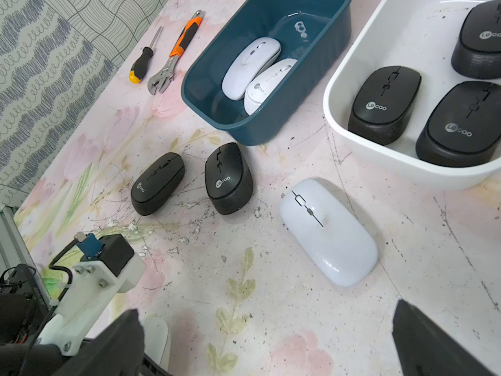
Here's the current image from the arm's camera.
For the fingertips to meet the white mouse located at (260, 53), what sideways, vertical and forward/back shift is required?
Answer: Left 11 millimetres, up 57 millimetres, forward 368 millimetres.
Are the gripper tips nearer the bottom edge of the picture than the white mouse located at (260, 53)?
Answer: Yes.
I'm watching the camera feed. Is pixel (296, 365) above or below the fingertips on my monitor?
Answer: Below.
